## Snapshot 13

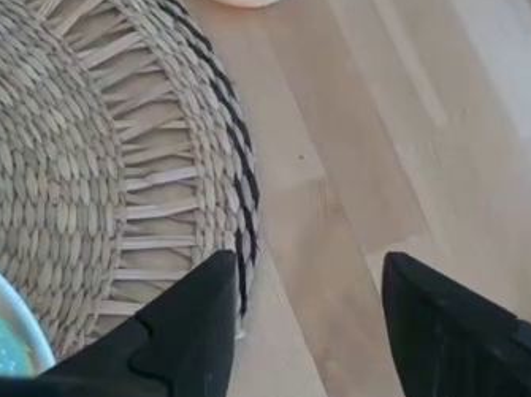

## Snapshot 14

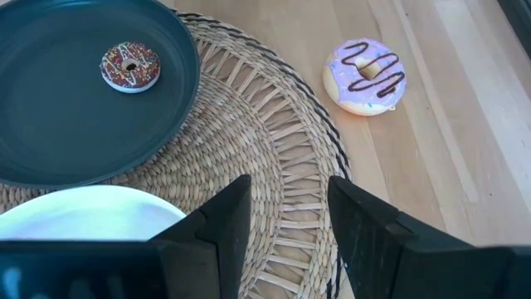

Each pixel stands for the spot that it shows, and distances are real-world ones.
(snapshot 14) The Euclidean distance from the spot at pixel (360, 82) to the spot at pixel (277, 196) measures 5 in.
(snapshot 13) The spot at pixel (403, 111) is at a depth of 12 in.
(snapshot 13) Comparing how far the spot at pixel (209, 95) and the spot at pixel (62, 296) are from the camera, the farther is the spot at pixel (209, 95).
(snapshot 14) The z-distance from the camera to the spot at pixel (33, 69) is 9 in.
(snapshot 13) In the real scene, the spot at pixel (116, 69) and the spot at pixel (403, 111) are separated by 6 in, point to point.
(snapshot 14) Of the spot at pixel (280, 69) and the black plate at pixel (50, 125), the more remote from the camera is the spot at pixel (280, 69).
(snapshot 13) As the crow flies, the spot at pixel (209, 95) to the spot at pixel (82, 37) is 3 in.
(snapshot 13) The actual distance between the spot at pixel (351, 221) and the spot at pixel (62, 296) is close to 6 in.
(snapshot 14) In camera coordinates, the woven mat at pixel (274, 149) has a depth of 10 in.
